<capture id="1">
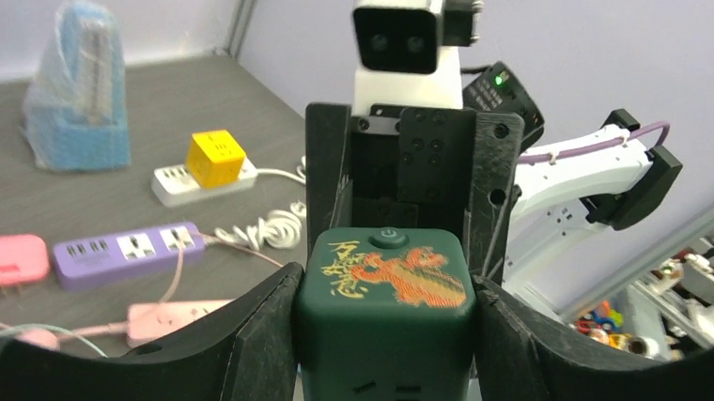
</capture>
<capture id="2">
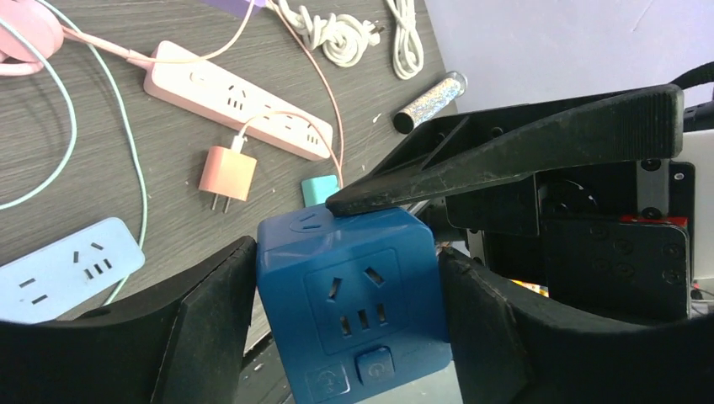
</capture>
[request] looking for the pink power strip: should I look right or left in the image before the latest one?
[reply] left
